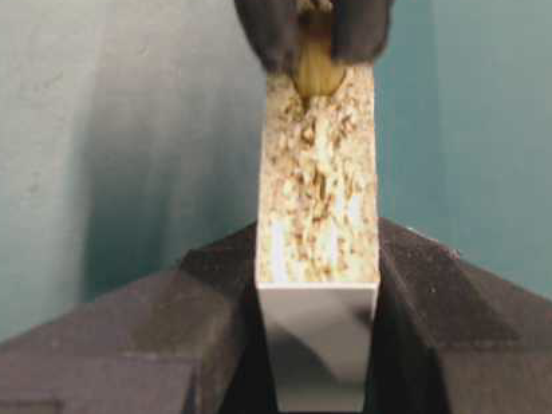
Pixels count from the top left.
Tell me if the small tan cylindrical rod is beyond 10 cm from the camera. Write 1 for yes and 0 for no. 1
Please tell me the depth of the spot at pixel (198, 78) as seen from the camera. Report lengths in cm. 18.2 cm
